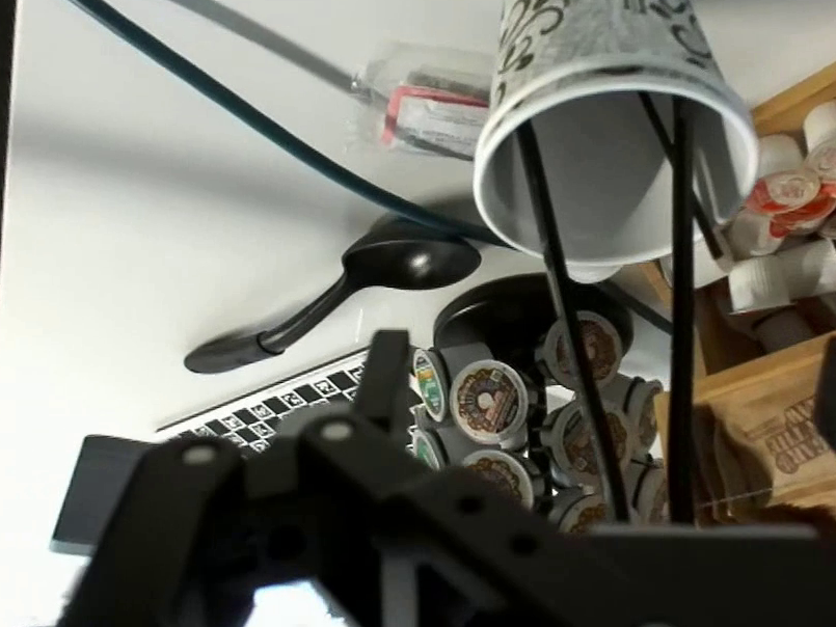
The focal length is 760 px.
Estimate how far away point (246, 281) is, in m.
0.522
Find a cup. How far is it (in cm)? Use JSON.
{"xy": [591, 53], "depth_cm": 21.9}
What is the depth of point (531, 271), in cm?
51.0
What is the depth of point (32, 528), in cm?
108.1
